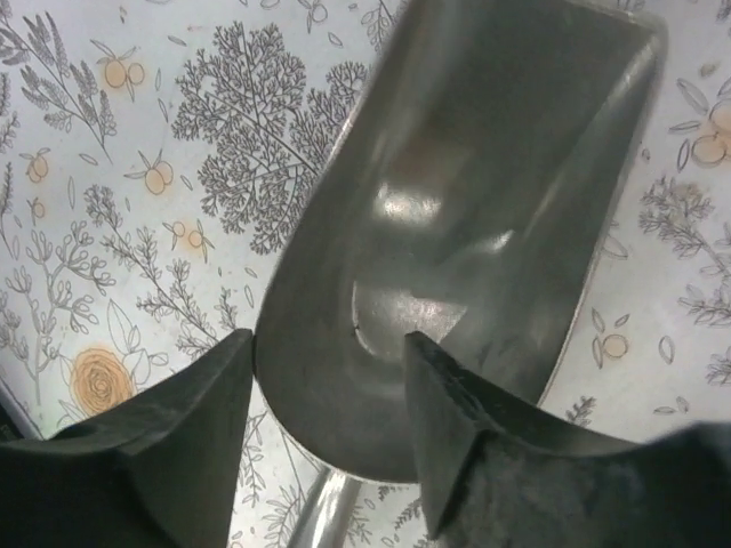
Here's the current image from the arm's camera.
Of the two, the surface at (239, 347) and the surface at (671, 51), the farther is the surface at (671, 51).
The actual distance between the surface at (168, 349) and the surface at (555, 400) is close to 6.1 in.
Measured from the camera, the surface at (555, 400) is 6.6 in away.
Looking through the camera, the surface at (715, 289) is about 5.9 in away.
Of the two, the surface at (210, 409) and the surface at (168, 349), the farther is the surface at (168, 349).
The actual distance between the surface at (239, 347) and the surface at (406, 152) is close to 3.1 in.
